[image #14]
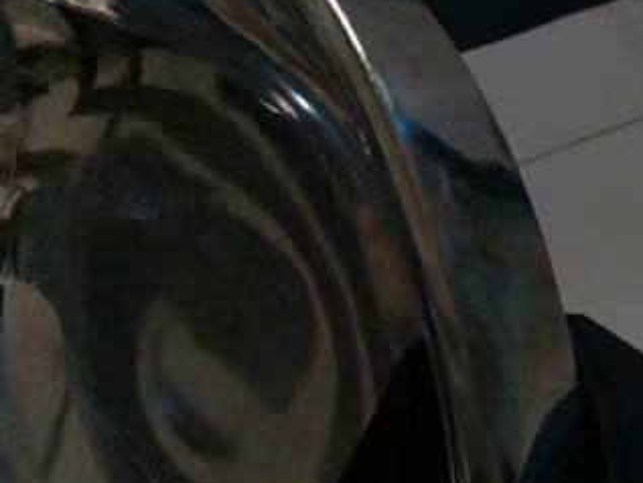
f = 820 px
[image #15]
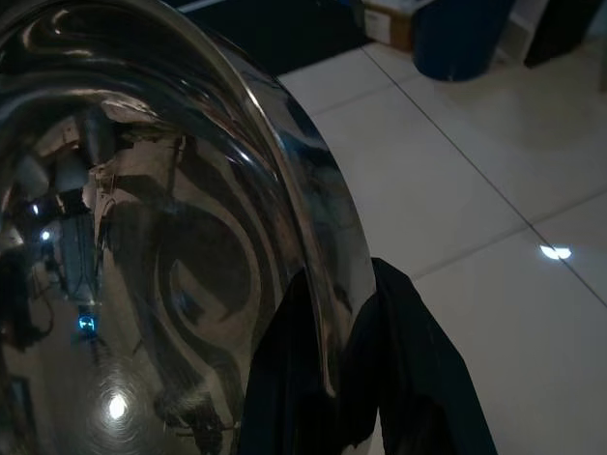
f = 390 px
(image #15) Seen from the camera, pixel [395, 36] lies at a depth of 1.226m.
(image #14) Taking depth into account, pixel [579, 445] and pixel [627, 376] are 0.009m apart.
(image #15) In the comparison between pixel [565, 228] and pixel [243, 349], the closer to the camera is pixel [243, 349].
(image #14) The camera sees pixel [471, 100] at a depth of 0.075m.
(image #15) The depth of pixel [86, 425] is 0.144m.
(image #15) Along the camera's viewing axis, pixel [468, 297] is 0.809m out.
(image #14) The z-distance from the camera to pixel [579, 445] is 0.071m.
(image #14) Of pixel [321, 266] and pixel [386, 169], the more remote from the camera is pixel [321, 266].
